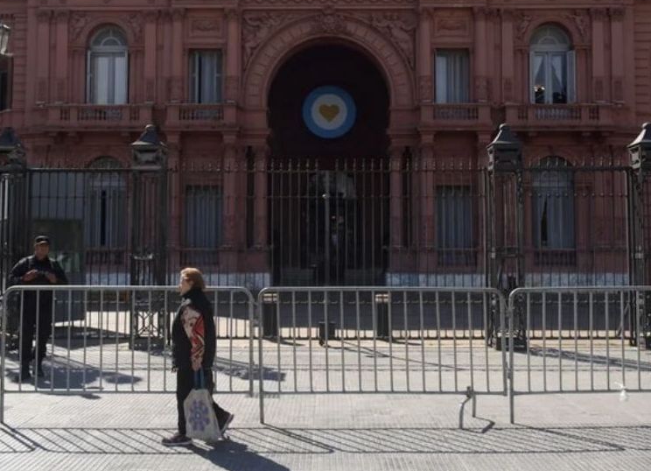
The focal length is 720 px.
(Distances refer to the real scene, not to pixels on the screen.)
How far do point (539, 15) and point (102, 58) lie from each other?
52.4ft

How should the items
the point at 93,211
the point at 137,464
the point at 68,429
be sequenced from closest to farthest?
the point at 137,464
the point at 68,429
the point at 93,211

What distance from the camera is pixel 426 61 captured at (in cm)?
2565

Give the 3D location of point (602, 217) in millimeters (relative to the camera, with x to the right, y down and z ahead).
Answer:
(9525, -616, 24865)

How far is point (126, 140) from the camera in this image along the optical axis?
26.0 metres

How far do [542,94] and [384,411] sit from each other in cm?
2141

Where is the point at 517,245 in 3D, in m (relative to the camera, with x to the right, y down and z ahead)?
(3.54, 0.19, 13.32)

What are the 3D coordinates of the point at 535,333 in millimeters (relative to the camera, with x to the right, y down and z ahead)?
(4286, 1987, 14717)

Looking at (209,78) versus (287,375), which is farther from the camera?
(209,78)

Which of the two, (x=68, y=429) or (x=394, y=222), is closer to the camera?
(x=68, y=429)

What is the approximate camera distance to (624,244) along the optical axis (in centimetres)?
2414

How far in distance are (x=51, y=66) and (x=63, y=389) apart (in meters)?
20.5

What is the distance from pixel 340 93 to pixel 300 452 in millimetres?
25666

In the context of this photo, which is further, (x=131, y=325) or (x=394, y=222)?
(x=394, y=222)

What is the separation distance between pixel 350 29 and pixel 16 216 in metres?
16.2

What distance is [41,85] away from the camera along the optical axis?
1032 inches

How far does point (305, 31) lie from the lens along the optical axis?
26.2 meters

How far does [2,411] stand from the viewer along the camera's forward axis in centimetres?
714

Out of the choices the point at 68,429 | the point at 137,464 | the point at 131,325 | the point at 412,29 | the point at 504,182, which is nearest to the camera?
the point at 137,464

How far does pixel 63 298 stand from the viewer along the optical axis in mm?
11248

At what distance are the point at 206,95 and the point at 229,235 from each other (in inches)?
217

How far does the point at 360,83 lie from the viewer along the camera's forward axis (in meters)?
30.8

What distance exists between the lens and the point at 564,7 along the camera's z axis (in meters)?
26.0
